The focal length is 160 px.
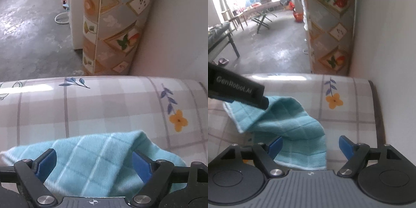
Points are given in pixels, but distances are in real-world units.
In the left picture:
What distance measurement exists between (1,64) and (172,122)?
87.2 cm

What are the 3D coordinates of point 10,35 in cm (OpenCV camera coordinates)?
(-58.0, -44.7, 84.4)

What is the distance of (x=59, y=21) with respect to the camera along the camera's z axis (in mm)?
904

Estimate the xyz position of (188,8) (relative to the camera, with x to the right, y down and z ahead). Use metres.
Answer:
(0.186, -0.212, 0.279)

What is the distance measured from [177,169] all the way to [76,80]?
20.9cm

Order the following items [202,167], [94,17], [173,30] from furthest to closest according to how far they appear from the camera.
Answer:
[94,17]
[173,30]
[202,167]

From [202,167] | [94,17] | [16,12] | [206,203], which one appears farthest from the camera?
[16,12]

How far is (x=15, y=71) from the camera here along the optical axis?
2.397ft

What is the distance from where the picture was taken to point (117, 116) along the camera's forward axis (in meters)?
0.225

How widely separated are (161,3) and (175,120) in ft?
1.113

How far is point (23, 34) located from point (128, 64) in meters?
0.687

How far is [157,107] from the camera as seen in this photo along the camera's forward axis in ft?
0.779

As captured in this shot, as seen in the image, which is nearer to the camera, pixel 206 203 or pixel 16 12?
pixel 206 203

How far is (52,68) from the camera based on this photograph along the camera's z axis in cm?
75.8

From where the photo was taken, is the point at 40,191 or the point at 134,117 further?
the point at 134,117

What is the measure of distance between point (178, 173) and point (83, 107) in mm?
167

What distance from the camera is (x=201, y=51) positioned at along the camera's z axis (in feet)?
0.911

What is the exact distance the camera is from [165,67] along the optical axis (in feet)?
1.396

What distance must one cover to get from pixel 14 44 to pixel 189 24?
35.09 inches

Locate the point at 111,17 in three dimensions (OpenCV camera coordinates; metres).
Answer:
(0.023, -0.225, 0.385)

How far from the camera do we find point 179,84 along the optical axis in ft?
0.869

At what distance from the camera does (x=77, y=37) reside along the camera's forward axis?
2.362 ft

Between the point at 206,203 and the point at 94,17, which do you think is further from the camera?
the point at 94,17
